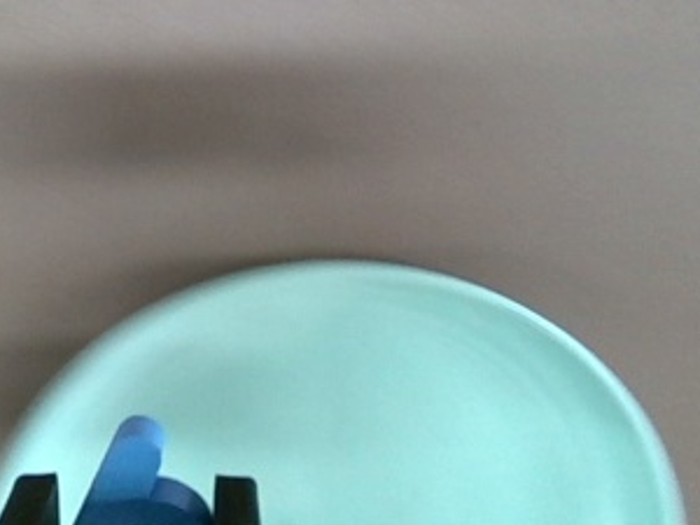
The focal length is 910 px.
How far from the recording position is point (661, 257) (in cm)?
27.3

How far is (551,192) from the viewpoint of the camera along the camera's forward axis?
0.861 feet

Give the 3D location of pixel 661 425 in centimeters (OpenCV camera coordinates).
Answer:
(9.1, 4.8, 29.0)

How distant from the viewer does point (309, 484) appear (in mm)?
274

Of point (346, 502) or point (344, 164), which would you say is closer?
point (344, 164)

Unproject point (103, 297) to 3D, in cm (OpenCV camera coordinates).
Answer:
(-7.0, 1.0, 25.1)

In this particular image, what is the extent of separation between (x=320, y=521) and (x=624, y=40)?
16.2 cm

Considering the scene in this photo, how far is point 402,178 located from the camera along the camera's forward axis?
0.255m

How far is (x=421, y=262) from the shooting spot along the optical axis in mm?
263

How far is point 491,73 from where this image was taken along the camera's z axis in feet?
0.820

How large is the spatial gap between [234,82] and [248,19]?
0.017 meters

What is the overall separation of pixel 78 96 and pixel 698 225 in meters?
0.177

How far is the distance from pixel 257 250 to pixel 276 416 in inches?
1.93

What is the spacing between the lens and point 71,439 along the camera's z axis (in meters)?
0.246

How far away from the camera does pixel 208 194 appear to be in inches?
9.74

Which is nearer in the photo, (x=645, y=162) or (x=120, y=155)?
(x=120, y=155)

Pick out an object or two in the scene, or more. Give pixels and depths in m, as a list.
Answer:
- green plate (500, 458): 0.279 m

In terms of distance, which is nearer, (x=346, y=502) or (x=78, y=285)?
(x=78, y=285)
